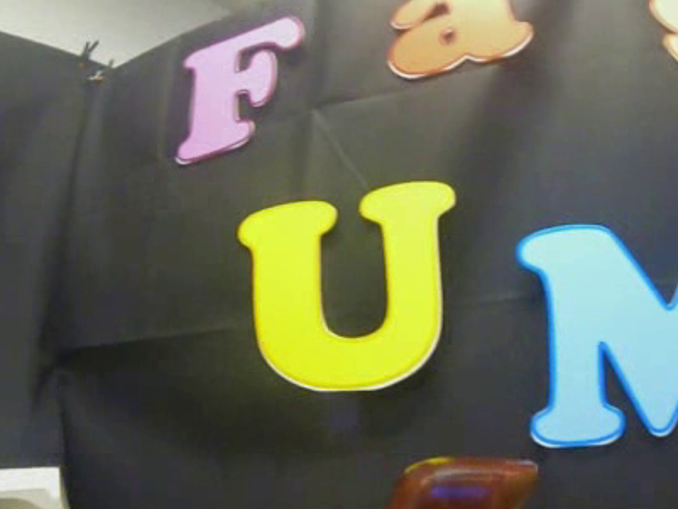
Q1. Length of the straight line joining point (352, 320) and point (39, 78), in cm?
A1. Roughly 119.8 cm.

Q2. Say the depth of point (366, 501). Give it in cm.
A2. It's roughly 71.7 cm from the lens.

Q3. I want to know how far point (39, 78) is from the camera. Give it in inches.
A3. It's roughly 50.0 in from the lens.

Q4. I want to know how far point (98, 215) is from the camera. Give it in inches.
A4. Approximately 46.7 in.

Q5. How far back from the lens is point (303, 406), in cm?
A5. Depth: 80.7 cm.

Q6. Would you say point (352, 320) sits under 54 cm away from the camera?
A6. no

